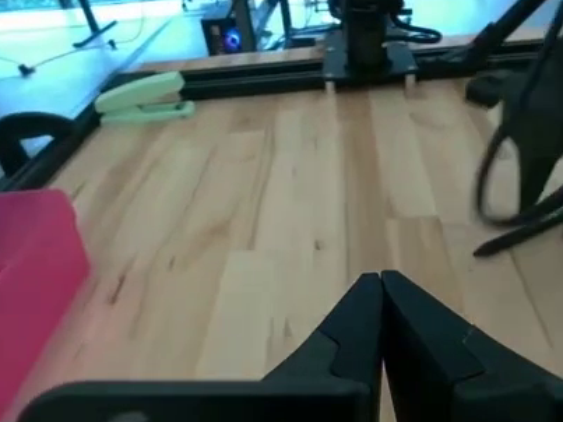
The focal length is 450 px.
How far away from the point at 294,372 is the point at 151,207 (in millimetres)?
408

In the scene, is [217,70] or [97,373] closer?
[97,373]

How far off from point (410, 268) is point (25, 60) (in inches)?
164.14

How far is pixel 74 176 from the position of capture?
52.1 cm

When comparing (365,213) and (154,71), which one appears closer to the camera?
(365,213)

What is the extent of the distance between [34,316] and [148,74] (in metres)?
0.48

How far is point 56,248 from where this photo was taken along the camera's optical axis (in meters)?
0.34

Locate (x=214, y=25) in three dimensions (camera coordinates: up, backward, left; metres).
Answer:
(0.981, -2.452, 0.346)

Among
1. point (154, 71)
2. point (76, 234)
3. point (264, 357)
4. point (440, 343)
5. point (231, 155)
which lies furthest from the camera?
point (154, 71)

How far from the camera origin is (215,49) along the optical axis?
2.48 meters

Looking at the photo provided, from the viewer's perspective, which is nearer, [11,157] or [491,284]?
[491,284]

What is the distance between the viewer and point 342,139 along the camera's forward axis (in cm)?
49.9

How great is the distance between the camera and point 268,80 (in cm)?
62.7

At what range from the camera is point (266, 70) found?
662 mm

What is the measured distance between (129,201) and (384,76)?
0.35 metres

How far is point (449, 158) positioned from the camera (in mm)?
436

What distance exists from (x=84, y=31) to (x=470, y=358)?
4.69 m

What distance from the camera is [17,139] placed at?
22.46 inches

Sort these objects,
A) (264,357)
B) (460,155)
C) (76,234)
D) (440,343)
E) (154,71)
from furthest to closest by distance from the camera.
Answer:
(154,71)
(460,155)
(76,234)
(264,357)
(440,343)

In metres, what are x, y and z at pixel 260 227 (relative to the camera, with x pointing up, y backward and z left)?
(-0.014, -0.397, 0.017)

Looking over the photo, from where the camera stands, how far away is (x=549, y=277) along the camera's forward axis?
29.5 cm

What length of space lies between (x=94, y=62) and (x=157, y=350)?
3.69 meters

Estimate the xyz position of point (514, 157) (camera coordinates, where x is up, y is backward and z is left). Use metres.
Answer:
(0.053, -0.419, -0.229)
